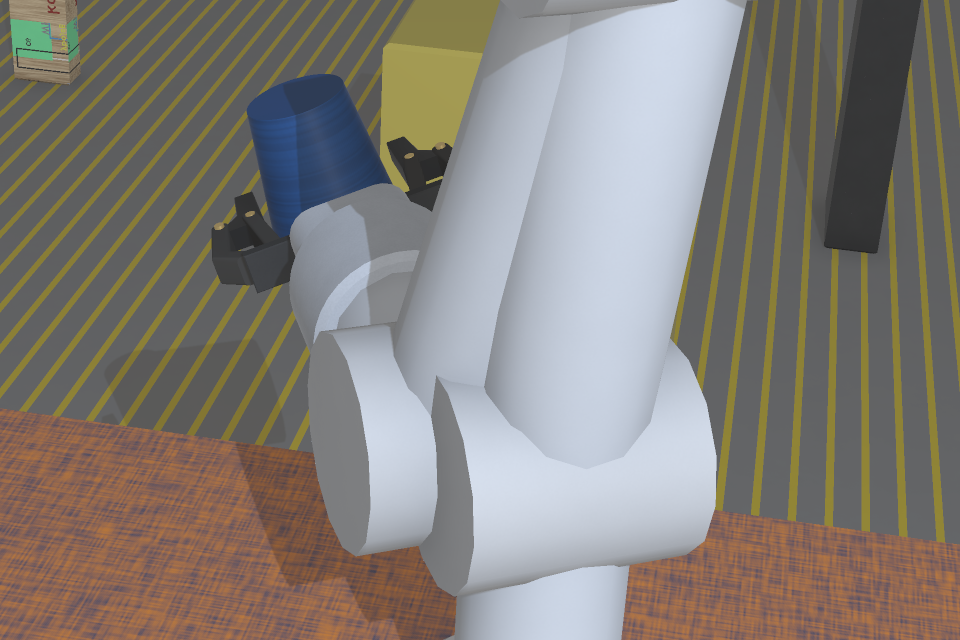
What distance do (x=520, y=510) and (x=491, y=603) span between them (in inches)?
2.26

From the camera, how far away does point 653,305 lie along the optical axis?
22.13 inches

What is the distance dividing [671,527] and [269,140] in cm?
32.2

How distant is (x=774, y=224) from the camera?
2.63 meters

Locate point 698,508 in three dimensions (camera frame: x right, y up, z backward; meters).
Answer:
(0.072, -0.062, -0.615)

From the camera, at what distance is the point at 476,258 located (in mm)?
569

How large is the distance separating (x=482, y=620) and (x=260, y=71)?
97.19 inches

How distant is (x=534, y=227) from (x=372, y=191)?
25.6 centimetres

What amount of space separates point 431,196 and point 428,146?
0.78 meters

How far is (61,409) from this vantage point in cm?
211.4

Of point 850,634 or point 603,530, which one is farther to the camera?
point 850,634

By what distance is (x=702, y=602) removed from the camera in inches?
31.57

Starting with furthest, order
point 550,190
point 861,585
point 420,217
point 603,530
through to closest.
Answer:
point 861,585, point 420,217, point 603,530, point 550,190

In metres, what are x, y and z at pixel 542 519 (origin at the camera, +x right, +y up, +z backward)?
(0.020, -0.063, -0.596)

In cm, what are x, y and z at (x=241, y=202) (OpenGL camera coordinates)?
(-11.1, 5.4, -86.7)

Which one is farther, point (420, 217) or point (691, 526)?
point (420, 217)

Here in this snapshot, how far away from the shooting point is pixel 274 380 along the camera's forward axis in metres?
2.19

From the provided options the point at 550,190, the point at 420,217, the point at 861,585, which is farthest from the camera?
the point at 861,585

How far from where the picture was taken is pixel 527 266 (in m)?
0.56

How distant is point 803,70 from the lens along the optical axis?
10.372ft

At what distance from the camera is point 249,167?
2707 mm

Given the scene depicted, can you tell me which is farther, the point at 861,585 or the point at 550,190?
the point at 861,585

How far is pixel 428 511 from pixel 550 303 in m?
0.10
